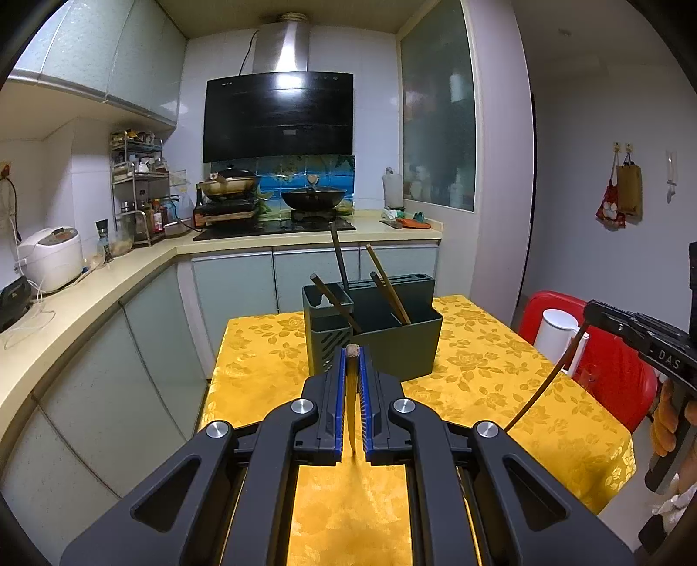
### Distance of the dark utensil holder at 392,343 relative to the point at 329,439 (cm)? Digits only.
33.0

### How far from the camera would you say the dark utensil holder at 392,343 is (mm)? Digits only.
388

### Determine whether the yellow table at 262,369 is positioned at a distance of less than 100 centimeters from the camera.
Yes.

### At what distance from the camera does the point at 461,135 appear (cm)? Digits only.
90.1

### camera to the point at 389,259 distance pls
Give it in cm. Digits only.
117.8

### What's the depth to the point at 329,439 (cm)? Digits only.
6.8

